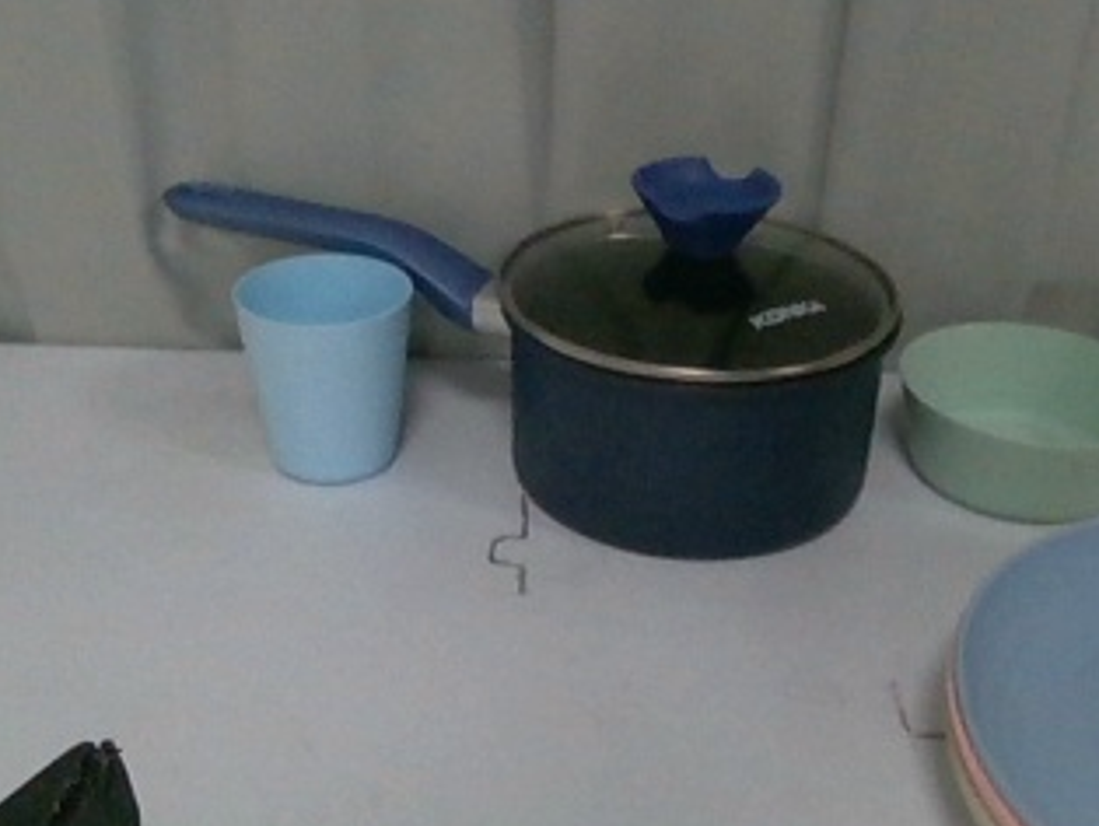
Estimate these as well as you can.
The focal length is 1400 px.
Q1. Measure the light blue cup for me, longest side.
A1. Roughly 10.2cm.

Q2. For a 20cm opening, is the light blue cup narrow enough?
A2. yep

